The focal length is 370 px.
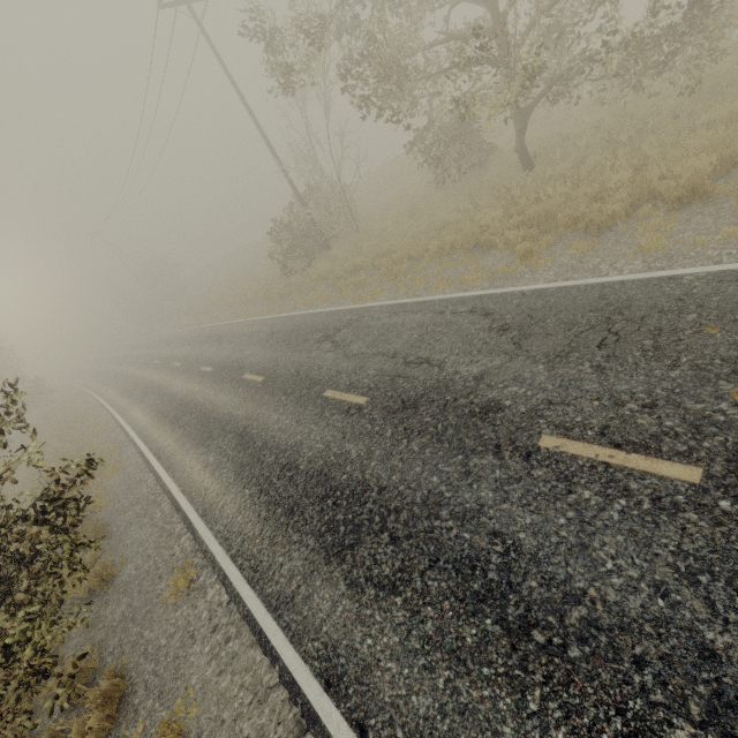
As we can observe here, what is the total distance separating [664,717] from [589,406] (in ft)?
9.50

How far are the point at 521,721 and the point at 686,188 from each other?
8.88 metres

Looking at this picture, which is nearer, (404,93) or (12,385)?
(12,385)

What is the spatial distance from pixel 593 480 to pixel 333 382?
18.8 feet

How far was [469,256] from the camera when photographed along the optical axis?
1060 centimetres

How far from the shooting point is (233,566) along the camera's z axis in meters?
5.95

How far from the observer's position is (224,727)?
4.28m

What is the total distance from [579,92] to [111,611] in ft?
83.2

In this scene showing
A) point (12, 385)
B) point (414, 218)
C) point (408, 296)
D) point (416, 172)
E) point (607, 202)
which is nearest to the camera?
point (12, 385)

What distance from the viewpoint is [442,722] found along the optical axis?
3.13m

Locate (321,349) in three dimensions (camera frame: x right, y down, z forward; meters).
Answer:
(-1.36, -0.54, 10.48)

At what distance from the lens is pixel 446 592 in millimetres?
3859

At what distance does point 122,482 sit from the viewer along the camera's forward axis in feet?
38.3

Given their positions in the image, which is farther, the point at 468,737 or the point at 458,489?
the point at 458,489

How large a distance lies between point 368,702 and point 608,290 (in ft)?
21.5

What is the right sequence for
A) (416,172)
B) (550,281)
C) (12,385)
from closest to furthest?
(12,385), (550,281), (416,172)

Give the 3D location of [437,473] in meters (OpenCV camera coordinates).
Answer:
(0.94, 1.42, 5.03)

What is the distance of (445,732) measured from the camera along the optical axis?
10.1ft

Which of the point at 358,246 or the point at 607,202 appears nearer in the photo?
the point at 607,202

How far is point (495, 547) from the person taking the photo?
3.91 m

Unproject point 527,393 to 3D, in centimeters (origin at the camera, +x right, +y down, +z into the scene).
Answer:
(225, 35, 524)

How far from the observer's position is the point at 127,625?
21.3 ft

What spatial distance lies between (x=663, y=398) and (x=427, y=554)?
3203mm
